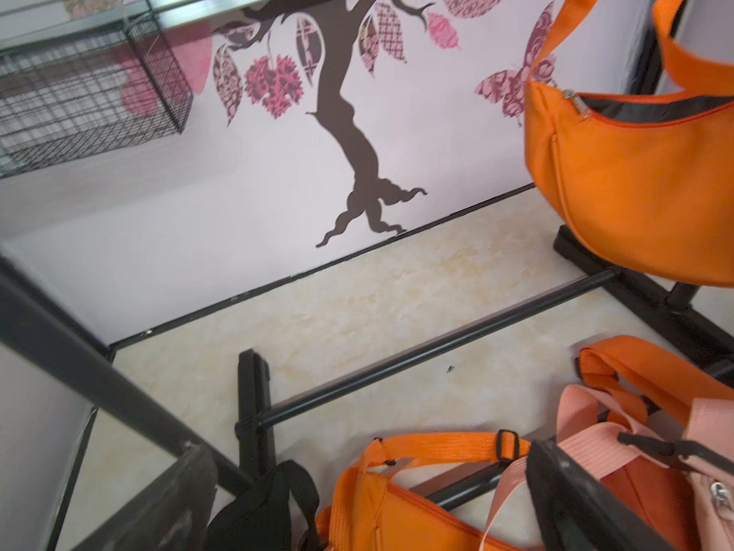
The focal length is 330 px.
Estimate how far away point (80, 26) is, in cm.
37.6
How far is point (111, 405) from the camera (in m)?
0.211
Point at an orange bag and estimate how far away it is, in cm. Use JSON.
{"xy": [686, 181], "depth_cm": 26.8}
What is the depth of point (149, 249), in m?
0.557
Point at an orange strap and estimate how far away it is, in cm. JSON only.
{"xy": [666, 379], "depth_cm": 34.3}
